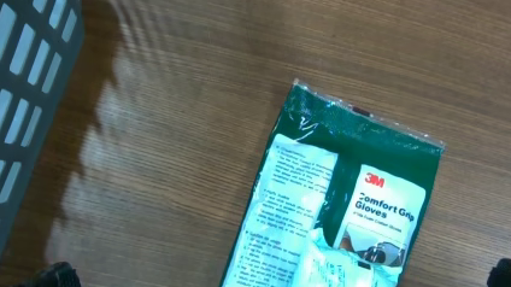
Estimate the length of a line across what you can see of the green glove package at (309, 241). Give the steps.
Actual size ≈ 12.4 cm
Opposite edges: (244, 220), (399, 272)
Size in the image = √((399 - 244)² + (272 - 220)²) = 163 px
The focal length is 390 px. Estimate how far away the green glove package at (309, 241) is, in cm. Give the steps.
Distance = focal length × actual size / size in the image = 390 × 12.4 / 163 = 29.7 cm
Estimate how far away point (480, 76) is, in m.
0.346
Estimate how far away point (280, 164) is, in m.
0.299
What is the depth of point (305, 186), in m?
0.297
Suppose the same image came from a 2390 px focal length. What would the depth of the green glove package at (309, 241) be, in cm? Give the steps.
Distance = focal length × actual size / size in the image = 2390 × 12.4 / 163 = 181.8 cm
